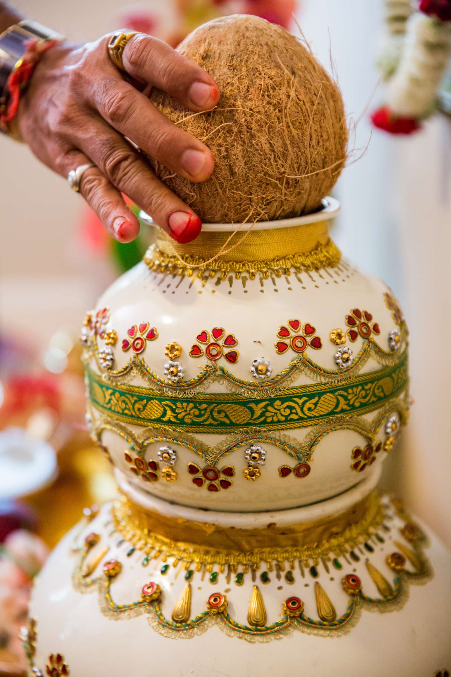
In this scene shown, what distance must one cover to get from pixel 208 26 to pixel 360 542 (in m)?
0.49

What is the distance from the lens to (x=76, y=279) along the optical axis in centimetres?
268

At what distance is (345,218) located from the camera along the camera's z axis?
1385mm

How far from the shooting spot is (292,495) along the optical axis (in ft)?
1.66

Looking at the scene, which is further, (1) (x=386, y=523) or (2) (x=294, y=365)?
(1) (x=386, y=523)

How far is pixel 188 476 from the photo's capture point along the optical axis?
0.50 metres

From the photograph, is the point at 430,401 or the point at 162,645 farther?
the point at 430,401

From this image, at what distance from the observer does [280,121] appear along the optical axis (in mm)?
475

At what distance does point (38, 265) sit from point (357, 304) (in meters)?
2.50

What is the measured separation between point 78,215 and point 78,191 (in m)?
2.28

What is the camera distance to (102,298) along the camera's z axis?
0.59m

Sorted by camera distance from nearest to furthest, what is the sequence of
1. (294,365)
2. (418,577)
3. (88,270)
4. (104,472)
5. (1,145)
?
(294,365) → (418,577) → (104,472) → (88,270) → (1,145)

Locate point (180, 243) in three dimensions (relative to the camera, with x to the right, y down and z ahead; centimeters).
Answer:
(-4, -8, 52)

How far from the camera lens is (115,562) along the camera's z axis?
56 cm

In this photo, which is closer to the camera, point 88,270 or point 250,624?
point 250,624

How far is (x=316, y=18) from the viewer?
1475mm

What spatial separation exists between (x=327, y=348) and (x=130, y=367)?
168 mm

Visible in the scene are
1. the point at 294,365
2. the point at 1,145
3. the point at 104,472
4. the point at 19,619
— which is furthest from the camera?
the point at 1,145

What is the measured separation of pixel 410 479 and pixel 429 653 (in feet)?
1.26

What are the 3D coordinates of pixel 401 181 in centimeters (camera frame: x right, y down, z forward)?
(28, -25, 95)

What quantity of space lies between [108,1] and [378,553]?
263 cm

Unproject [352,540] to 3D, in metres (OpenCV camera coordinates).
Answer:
(0.12, 0.19, 0.56)

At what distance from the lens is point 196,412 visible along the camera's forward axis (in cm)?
48
